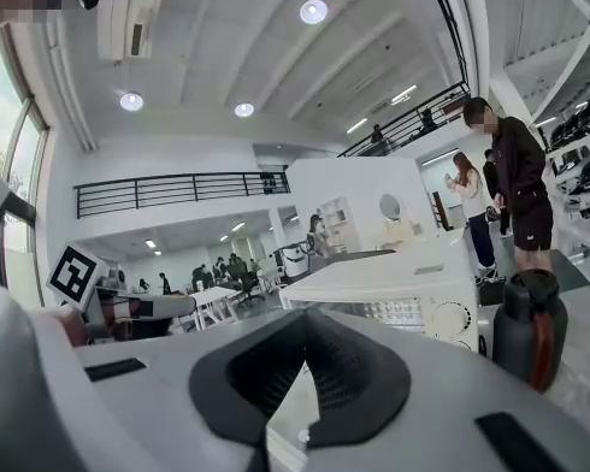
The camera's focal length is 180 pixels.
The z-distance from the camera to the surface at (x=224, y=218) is 204 inches.
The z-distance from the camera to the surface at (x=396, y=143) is 180 inches.
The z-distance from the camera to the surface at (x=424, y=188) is 118 inches.
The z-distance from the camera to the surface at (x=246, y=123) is 223 inches.
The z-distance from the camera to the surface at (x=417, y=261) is 13 inches.
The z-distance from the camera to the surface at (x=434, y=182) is 166 inches.
